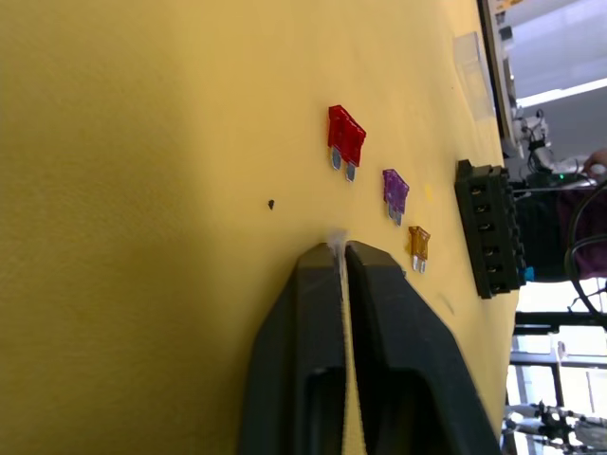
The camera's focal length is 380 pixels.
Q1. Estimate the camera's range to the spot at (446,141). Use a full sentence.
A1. Looking through the camera, the spot at (446,141) is about 0.263m away.

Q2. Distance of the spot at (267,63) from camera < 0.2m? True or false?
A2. True.

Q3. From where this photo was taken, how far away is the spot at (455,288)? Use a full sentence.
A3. In camera coordinates, the spot at (455,288) has a depth of 0.224m.

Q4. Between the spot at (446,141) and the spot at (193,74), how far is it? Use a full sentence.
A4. The distance from the spot at (193,74) to the spot at (446,141) is 0.226m.

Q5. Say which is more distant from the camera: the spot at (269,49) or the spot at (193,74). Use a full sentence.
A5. Of the pair the spot at (269,49) and the spot at (193,74), the one farther out is the spot at (269,49).

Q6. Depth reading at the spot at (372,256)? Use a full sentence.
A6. The camera's distance to the spot at (372,256) comes out to 0.090m.

